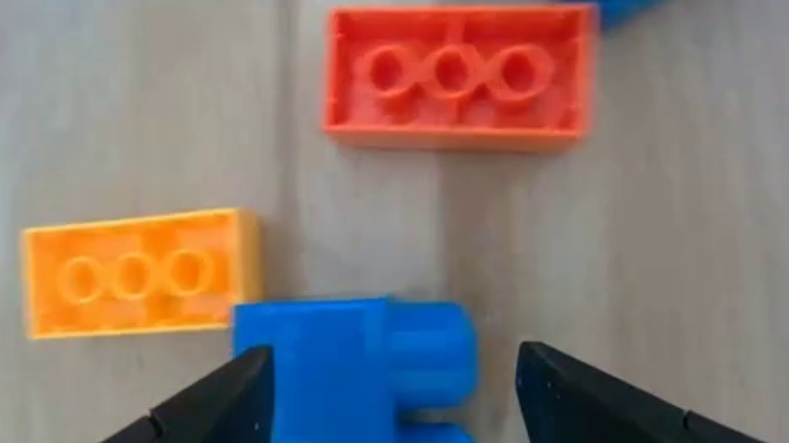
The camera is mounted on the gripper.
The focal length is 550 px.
To place a caption next to the yellow brick located at x=139, y=272 outside the gap between the yellow brick located at x=139, y=272 and the gripper, should it sit to the right or left of the yellow brick located at x=139, y=272?
Answer: left
If the yellow brick located at x=139, y=272 slid into the blue brick located at x=363, y=421, which way would the blue brick located at x=363, y=421 get knocked from the camera's view, left or right?
Answer: right
